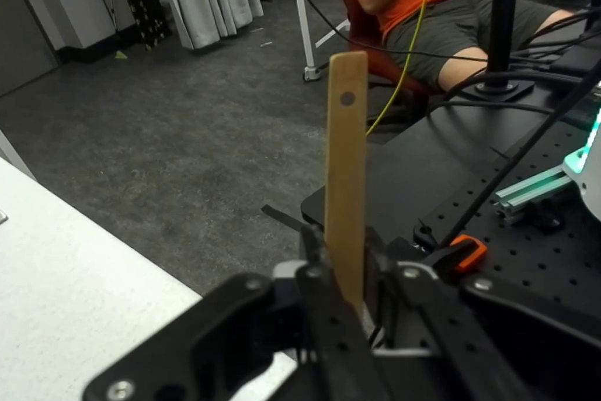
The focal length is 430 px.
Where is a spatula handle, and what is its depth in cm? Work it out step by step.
Pixel: (346, 163)
Opposite edges: (325, 183), (365, 183)
Apparent span = 365 − 325 = 40 px
Physical span ≈ 1.3 cm
Distance = focal length × physical span ÷ apparent span = 430 × 1.3 ÷ 40 = 14.0 cm
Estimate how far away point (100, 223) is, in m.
2.23
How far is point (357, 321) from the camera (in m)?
0.10
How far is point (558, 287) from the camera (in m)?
0.36
